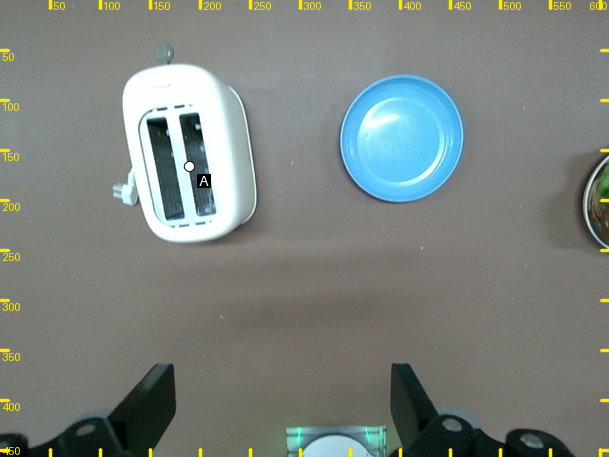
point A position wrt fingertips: 6 inches to the left / 5 inches up / 12 inches forward
